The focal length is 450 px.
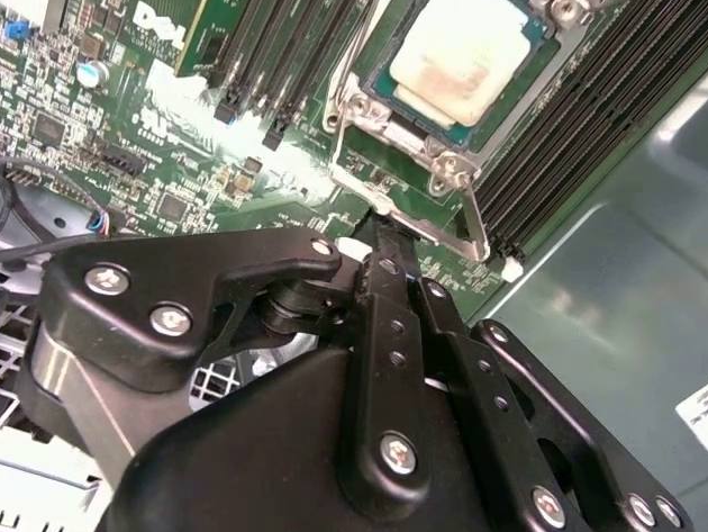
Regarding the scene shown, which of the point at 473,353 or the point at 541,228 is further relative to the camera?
the point at 541,228

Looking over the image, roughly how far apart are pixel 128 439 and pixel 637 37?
0.21 m

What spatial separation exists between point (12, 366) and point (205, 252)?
174 mm

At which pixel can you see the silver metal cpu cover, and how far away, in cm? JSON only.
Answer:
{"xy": [400, 135], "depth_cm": 18.6}

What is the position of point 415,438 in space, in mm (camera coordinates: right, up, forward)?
(9, -26, 67)

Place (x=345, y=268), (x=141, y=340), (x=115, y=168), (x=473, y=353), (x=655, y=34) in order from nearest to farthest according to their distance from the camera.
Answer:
(x=141, y=340) → (x=473, y=353) → (x=345, y=268) → (x=655, y=34) → (x=115, y=168)

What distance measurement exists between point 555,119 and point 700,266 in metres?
0.08

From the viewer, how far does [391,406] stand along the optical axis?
0.231 feet

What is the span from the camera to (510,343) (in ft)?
0.39

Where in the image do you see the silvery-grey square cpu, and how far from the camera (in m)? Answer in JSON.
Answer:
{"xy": [463, 51], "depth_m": 0.166}

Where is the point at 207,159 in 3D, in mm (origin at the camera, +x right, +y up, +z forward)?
(-65, 47, 196)

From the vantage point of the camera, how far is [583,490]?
3.44 inches

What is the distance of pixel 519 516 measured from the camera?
62 millimetres

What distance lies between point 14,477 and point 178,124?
0.16m

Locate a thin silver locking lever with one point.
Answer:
(482, 246)

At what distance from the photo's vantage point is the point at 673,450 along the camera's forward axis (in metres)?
0.13

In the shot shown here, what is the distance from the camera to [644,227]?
17.5 cm

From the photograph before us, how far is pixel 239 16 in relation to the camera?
160mm

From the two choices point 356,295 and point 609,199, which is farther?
point 609,199

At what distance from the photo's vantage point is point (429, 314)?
0.385ft
